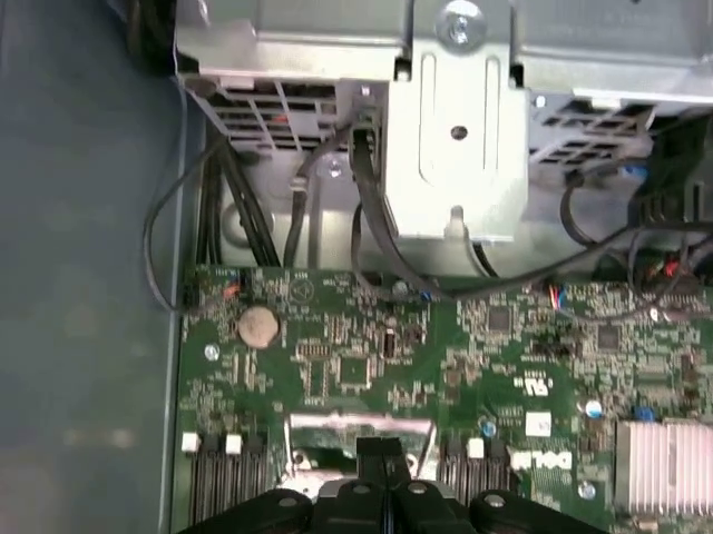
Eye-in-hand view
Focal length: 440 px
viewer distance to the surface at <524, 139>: 5.8 in
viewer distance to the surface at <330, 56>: 5.9 in
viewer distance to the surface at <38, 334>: 4.7 in
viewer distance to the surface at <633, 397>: 9.0 in
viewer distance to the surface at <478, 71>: 5.8 in
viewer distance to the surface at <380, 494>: 4.1 in
